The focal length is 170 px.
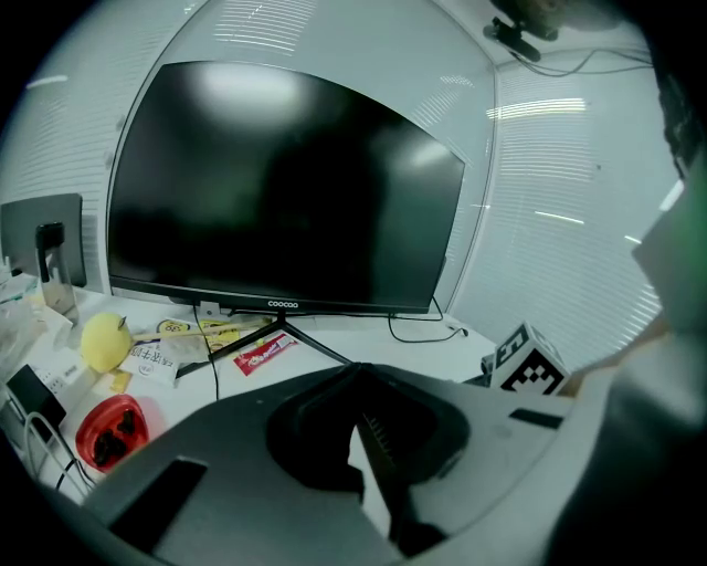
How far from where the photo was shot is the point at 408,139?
23.3 centimetres

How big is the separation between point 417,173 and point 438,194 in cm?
6.5

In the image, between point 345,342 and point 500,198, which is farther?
point 500,198

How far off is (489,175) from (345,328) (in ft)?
3.135

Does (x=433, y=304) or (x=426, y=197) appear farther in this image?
(x=433, y=304)

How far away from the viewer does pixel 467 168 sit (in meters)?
0.542

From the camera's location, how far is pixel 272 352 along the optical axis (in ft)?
0.857

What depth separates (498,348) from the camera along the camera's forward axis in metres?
0.179

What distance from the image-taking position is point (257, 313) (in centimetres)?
33.7

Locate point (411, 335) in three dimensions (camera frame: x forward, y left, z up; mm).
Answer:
(470, -166, -157)

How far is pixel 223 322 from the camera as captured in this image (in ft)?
0.920

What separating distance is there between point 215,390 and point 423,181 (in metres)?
0.472

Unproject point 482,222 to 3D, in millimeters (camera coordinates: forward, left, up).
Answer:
(661, -604, 288)

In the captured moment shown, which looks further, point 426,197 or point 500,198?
point 500,198

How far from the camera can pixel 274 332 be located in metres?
0.303

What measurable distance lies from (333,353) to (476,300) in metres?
0.720

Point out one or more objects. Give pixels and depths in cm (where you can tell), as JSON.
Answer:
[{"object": "red dish", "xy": [112, 429]}, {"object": "black monitor", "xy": [275, 187], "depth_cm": 18.7}, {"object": "red packet", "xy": [262, 352], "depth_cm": 25.2}]

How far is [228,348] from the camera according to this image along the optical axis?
8.90 inches
